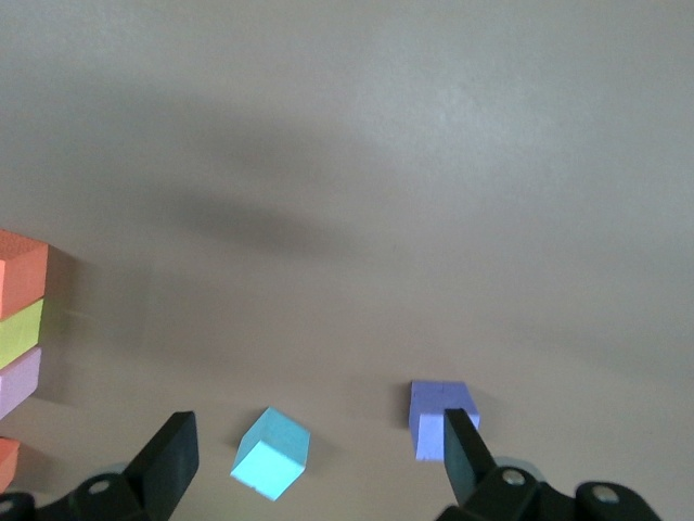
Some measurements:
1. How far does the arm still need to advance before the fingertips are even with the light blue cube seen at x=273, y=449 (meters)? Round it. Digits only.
0.27
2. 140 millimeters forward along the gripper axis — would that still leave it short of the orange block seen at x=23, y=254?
yes
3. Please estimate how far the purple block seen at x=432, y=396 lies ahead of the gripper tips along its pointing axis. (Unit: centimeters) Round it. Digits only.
28
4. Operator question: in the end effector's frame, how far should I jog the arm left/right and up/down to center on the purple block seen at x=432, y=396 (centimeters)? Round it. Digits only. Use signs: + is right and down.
10, 12
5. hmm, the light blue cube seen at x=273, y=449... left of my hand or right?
left
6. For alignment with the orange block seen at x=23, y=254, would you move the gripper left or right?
left
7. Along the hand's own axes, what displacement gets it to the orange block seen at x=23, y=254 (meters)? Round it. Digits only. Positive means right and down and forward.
-0.31, -0.04, 0.25
